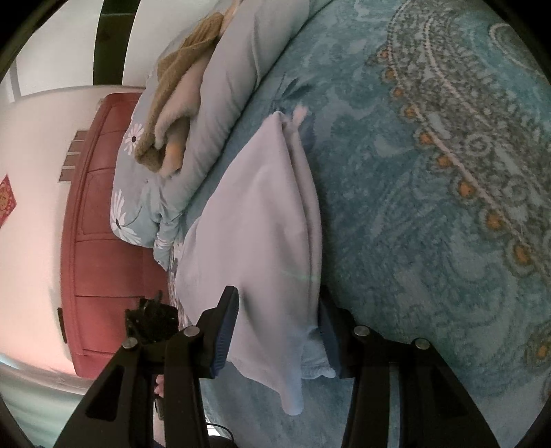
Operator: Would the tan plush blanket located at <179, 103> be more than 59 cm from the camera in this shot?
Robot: no
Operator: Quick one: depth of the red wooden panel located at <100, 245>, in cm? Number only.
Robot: 70.7
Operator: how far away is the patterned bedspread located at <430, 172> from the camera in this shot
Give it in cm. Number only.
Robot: 6.4
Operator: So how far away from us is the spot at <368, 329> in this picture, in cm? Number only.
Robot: 7.5
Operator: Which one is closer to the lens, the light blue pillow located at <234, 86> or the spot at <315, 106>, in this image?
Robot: spot at <315, 106>
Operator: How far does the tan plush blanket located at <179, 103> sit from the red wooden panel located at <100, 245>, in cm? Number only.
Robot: 82.7
